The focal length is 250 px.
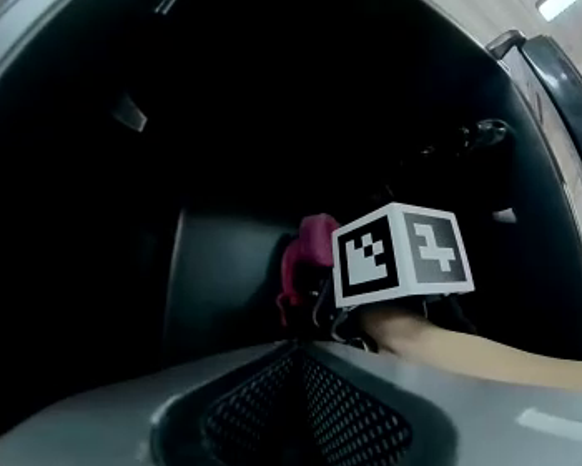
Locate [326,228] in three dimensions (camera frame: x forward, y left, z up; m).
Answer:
(0.320, -0.046, 0.005)

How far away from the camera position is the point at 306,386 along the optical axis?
0.102m

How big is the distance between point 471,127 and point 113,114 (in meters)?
0.284

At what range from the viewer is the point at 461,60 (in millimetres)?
186

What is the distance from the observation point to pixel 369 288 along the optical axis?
0.164 m

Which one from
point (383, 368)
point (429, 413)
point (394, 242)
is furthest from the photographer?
point (394, 242)

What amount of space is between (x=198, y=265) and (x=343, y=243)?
21.3 cm

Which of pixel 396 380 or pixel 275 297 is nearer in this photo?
pixel 396 380

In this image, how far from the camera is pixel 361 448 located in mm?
70

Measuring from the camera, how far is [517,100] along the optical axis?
18.4cm

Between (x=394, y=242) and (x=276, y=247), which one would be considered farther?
(x=276, y=247)

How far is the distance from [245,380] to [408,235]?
13.0 centimetres

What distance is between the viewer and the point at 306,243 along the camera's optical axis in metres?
0.317

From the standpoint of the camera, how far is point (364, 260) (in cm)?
17.5

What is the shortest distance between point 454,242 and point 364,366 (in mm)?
135

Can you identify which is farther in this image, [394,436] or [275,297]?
[275,297]

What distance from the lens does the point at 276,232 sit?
0.384 m

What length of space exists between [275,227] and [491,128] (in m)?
0.306

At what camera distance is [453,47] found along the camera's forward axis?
175mm

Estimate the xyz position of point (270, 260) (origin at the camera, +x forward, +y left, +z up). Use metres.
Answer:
(0.369, 0.031, -0.041)

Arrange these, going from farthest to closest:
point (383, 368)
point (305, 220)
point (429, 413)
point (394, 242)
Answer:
point (305, 220) → point (394, 242) → point (383, 368) → point (429, 413)

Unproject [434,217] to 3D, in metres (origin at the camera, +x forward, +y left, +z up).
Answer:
(0.171, -0.107, 0.011)
